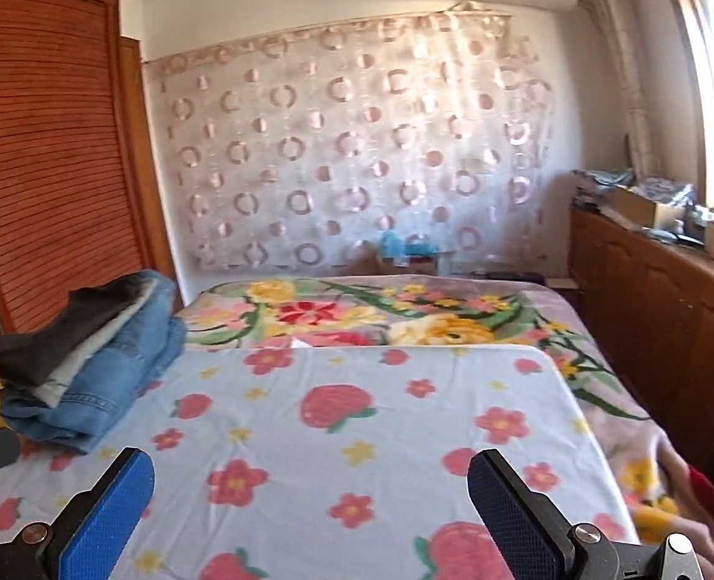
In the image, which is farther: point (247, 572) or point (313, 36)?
point (313, 36)

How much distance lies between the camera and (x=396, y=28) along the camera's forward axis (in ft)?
5.981

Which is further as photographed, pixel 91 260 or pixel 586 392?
pixel 91 260

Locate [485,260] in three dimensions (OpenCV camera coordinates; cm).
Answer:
(71.5, -17.6, 220.6)

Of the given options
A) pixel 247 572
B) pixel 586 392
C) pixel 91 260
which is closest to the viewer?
pixel 247 572

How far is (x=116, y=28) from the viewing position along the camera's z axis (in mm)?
1183

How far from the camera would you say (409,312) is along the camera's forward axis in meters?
1.442

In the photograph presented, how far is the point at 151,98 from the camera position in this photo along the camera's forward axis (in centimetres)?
209.9

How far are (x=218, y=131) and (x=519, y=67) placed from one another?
168.5 cm

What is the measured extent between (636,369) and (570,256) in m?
0.850

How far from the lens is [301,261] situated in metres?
2.407

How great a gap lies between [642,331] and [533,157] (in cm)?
104.9

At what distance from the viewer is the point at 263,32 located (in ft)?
6.274

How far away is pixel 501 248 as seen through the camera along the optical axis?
2.160 m

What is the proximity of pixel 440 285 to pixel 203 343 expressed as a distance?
982 mm

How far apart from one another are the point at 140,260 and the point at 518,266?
188.3 cm

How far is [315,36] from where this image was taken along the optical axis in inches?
74.85

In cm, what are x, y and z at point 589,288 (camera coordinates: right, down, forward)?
(118.3, -4.9, 184.3)

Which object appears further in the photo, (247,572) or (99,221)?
(99,221)

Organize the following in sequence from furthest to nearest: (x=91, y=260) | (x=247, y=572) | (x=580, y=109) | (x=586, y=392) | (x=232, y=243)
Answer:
(x=232, y=243)
(x=580, y=109)
(x=91, y=260)
(x=586, y=392)
(x=247, y=572)

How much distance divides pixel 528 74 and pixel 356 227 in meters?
1.308

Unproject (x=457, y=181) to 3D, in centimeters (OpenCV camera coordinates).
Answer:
(54.0, -59.0, 209.5)

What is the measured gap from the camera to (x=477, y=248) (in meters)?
2.192
